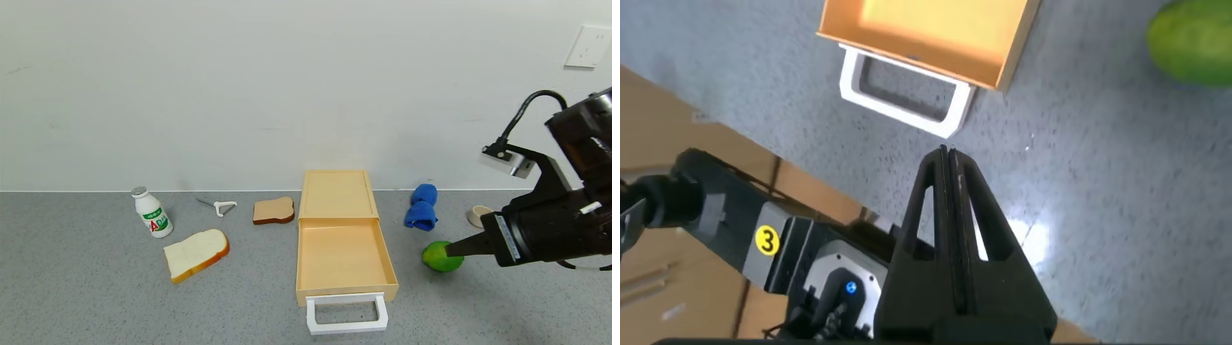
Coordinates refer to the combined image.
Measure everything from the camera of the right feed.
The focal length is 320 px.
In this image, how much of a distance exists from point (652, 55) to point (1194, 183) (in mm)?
768

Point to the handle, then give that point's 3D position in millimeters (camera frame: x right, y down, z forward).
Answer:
[903,92], at (-26, -91, 360)

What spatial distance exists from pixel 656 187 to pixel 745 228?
144 mm

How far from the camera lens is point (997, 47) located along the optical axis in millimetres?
316

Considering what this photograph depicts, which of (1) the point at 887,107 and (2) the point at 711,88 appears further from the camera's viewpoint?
(2) the point at 711,88

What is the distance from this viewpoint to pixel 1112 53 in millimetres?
280

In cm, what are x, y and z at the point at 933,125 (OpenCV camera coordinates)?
(0.8, -4.7, 31.6)

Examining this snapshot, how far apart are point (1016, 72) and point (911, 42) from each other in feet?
0.394

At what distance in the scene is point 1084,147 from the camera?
297 mm

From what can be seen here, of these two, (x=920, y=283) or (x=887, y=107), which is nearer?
(x=920, y=283)

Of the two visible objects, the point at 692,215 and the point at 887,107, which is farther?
the point at 692,215

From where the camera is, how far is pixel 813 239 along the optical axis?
49.4cm

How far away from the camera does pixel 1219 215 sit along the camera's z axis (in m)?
0.265

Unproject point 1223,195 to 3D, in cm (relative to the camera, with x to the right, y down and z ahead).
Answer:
(24.7, 2.0, 26.2)

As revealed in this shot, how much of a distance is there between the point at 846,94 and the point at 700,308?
163.1cm

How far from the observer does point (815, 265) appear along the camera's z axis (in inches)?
18.91

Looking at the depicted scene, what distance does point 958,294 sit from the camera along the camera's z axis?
0.232 feet

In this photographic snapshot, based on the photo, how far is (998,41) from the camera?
0.315 metres
